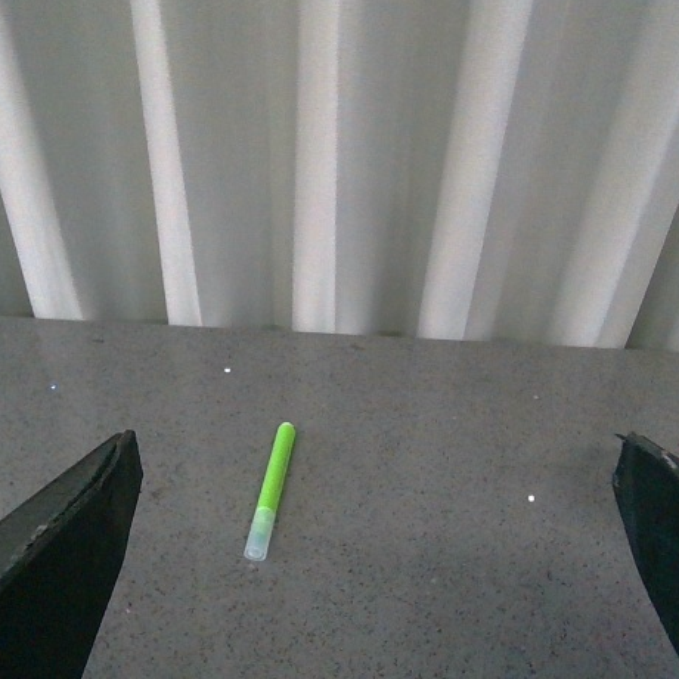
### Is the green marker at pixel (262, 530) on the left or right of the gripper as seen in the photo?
left

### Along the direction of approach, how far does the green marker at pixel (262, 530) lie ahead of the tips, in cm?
22.1

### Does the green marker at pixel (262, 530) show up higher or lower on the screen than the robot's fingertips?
lower

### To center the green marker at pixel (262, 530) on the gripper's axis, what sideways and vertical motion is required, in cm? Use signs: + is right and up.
[-5.0, -26.9]

